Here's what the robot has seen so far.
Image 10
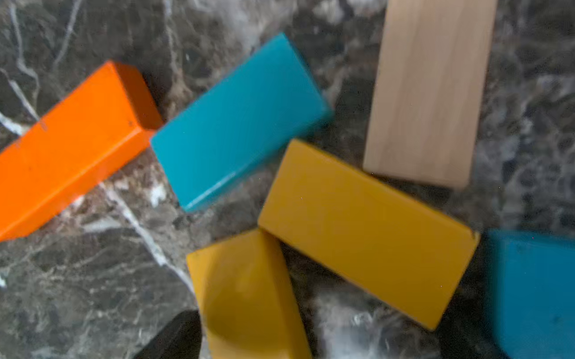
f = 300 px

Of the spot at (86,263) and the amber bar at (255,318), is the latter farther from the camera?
No
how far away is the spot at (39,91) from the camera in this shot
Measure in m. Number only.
0.150
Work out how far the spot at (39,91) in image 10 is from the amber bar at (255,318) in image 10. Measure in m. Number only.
0.141
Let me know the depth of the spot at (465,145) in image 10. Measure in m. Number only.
0.079
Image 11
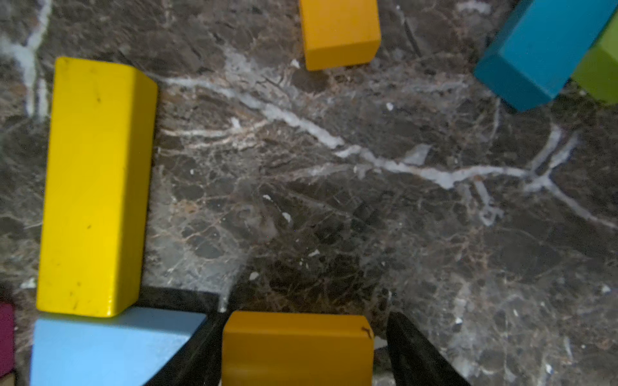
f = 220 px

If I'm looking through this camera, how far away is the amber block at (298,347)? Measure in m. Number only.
0.081
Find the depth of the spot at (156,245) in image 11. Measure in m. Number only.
0.098
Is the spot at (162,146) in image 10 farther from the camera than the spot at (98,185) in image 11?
Yes
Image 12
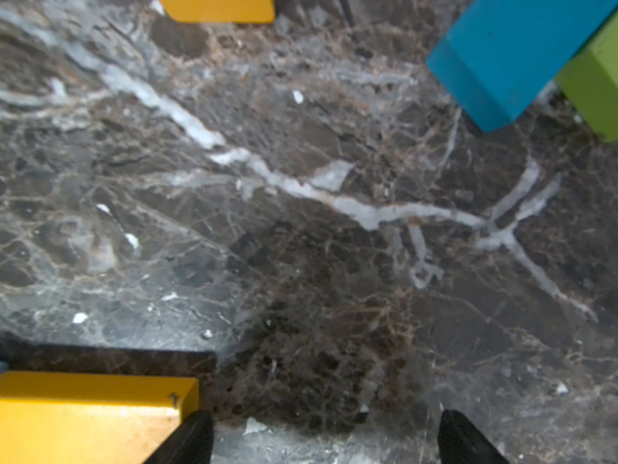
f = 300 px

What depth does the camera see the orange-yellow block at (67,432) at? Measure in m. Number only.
0.086
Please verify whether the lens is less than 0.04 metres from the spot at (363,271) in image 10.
No
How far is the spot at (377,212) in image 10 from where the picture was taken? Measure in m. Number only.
0.084
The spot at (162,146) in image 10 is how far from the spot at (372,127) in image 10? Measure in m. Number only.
0.073
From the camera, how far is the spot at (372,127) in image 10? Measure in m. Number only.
0.087
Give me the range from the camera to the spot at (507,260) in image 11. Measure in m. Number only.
0.103
